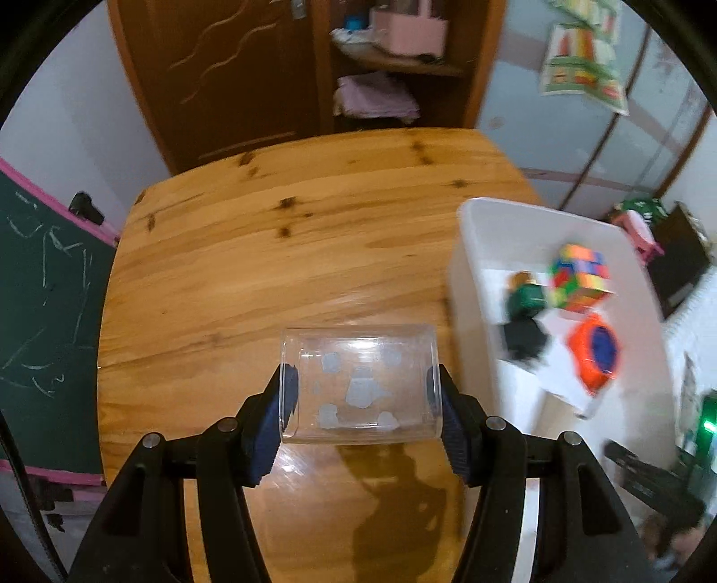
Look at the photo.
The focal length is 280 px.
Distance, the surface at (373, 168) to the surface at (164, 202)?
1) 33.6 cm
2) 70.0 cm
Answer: 1
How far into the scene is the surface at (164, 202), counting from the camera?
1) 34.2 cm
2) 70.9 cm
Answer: 1
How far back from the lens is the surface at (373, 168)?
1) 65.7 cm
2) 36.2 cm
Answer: 2
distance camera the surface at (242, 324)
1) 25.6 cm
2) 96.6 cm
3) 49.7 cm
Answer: 1
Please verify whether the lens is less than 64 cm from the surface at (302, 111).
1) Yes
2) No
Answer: 2
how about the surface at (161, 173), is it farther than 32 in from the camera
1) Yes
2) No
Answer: 1
